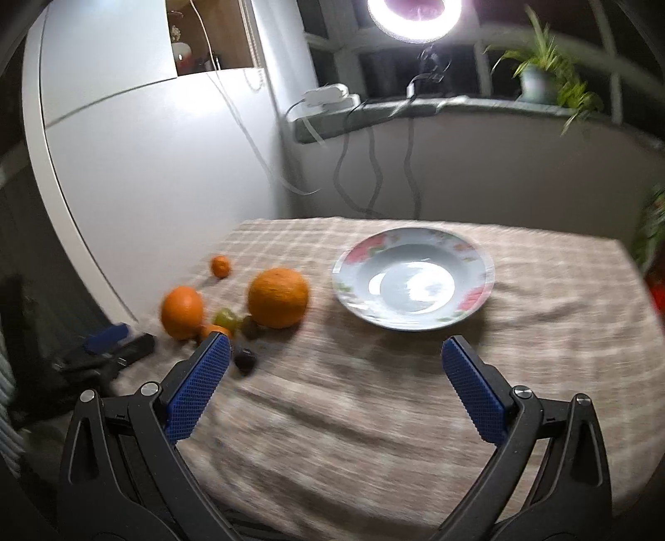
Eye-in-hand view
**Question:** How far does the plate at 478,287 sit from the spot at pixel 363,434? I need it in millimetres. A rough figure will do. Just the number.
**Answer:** 179

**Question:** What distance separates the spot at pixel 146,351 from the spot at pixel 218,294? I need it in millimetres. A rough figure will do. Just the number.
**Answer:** 217

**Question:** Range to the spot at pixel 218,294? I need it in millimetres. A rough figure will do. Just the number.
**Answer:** 367

